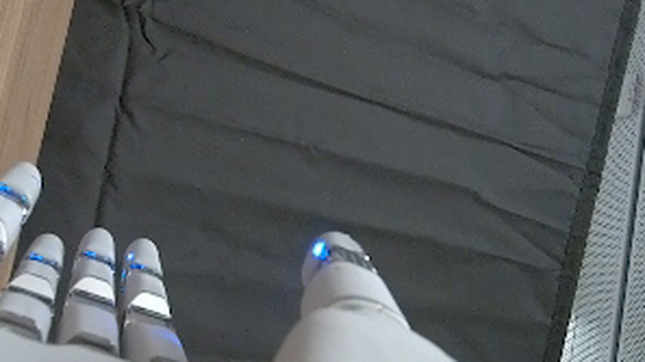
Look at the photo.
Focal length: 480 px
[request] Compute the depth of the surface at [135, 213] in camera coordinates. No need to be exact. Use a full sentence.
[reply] Relative to the camera, the surface at [135, 213] sits at a depth of 23in.
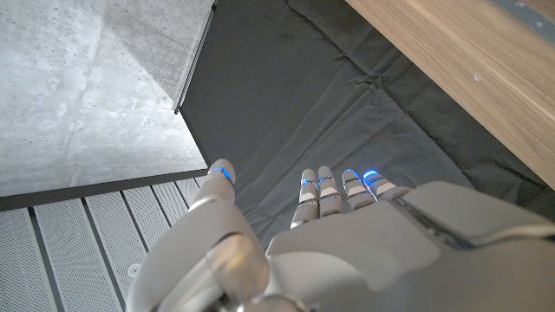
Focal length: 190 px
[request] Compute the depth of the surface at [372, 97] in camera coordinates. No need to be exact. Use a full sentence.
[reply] Relative to the camera, the surface at [372, 97] sits at a depth of 22in.
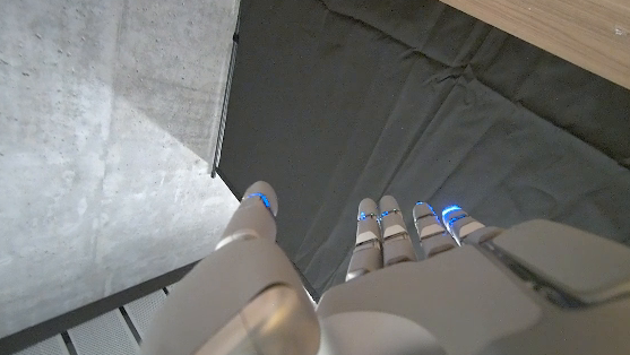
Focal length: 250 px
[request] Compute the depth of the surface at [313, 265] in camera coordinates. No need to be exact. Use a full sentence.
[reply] Relative to the camera, the surface at [313, 265] sits at a depth of 34in.
